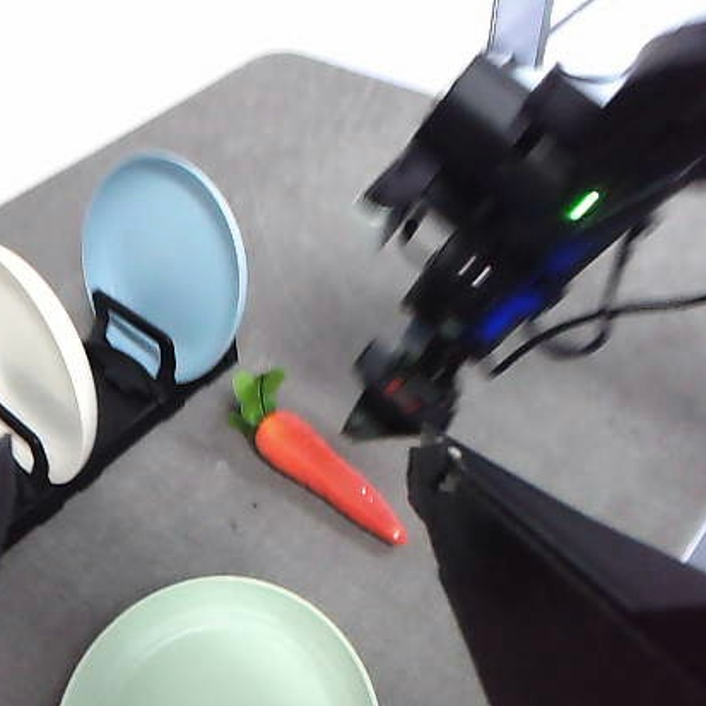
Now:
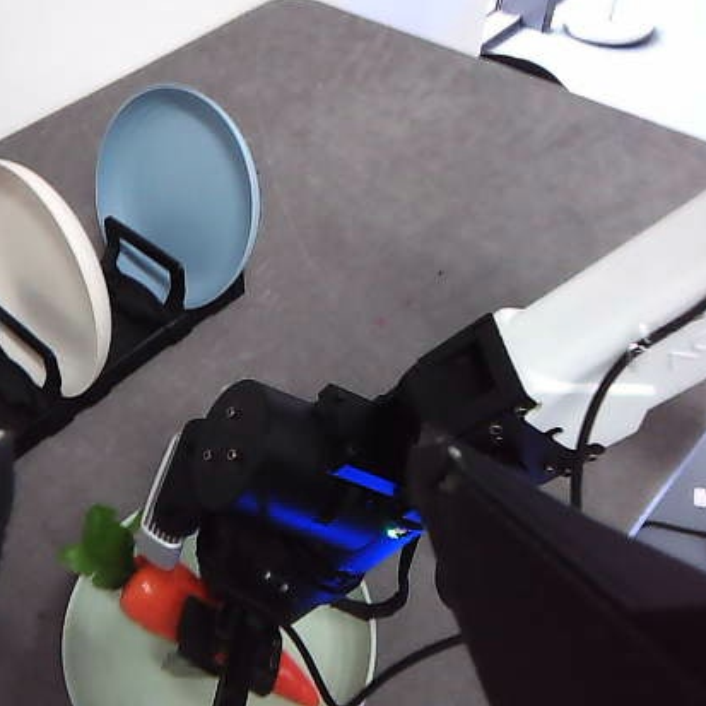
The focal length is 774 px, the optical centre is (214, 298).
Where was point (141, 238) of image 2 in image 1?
[128, 310]
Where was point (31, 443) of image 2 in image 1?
[19, 535]
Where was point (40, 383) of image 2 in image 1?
[27, 469]
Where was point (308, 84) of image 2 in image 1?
[297, 140]
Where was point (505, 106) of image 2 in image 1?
hidden
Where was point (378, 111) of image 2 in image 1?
[369, 164]
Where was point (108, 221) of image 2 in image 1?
[96, 293]
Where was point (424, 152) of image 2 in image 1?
hidden
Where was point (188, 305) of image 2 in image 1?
[180, 378]
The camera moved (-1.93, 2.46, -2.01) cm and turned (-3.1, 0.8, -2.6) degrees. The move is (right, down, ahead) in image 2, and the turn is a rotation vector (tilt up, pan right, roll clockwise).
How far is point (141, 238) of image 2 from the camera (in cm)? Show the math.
In image 1: (128, 310)
Lens distortion: small
With the camera's turn undone = (128, 310) rotated by (3.1, -0.8, 2.6) degrees = (117, 264)
Shift in y = 264 - 238 = 26 px
Pixels from centre = 264 - 298 = -34 px
Depth = (focal length * move down - pixels from centre * move ahead) / shift = (774 * 2.46 - (-34) * (-2.01)) / 26 = (1904.04 - 68.34) / 26 = 1835.7 / 26 = 70.6 cm
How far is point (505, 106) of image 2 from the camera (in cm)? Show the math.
In image 1: hidden, so can't triangulate
Depth by eye: about 96.3 cm
